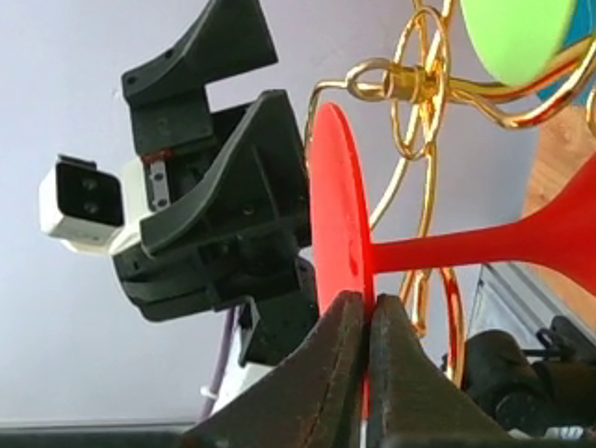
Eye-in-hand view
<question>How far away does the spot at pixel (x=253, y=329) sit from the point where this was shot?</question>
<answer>21.4 in</answer>
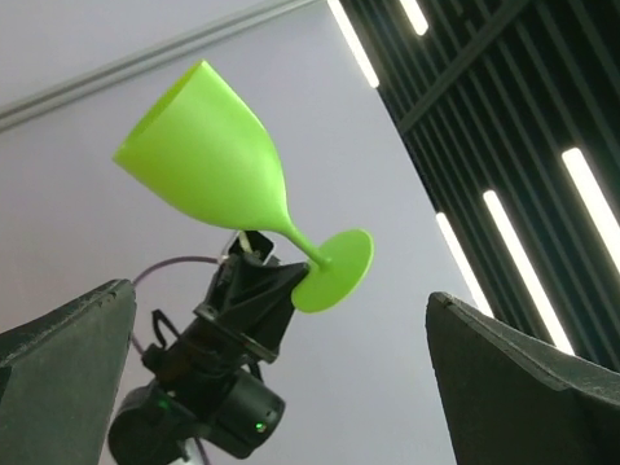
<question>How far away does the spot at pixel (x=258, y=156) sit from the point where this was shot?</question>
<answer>12.3 in</answer>
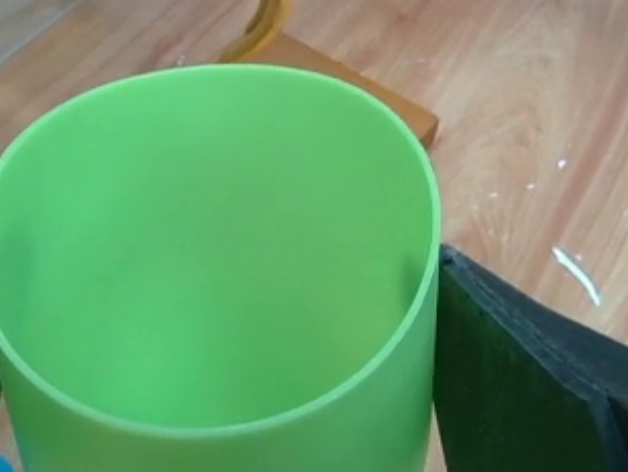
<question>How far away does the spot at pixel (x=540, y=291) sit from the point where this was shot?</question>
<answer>15.3 in</answer>
